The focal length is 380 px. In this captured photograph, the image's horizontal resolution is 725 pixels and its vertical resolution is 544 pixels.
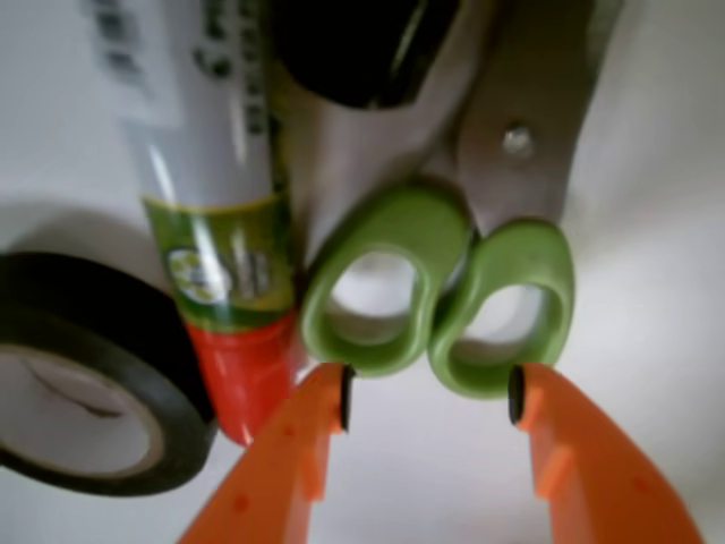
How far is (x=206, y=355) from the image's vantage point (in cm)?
6.5

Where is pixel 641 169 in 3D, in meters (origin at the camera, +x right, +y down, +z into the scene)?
(0.044, -0.018, 0.063)

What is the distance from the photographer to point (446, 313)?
75 millimetres

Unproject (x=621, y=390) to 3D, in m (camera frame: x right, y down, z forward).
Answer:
(0.060, 0.027, 0.094)

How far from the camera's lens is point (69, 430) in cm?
9.5

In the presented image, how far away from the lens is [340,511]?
0.131 metres

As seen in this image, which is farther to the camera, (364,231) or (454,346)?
(454,346)

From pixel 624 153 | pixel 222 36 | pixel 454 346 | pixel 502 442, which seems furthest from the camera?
pixel 502 442

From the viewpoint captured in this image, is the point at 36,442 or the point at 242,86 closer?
the point at 242,86

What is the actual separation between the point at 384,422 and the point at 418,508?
4.8cm

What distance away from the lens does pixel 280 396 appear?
0.245 ft

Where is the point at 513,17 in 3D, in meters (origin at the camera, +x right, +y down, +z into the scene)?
(0.018, -0.033, 0.049)

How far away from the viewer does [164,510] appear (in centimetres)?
13.2

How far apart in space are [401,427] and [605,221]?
7.0 cm

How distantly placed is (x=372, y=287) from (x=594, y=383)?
2.38 inches

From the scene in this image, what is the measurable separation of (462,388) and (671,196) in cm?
5.2

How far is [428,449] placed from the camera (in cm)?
11.0

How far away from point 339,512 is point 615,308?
0.109 metres

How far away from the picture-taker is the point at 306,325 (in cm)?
7.4

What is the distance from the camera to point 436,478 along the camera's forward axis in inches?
4.65

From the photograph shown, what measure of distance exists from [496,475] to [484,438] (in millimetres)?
20

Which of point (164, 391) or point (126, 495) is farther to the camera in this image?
point (126, 495)

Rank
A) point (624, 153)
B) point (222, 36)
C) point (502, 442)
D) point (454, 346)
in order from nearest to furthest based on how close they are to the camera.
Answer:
point (222, 36), point (624, 153), point (454, 346), point (502, 442)
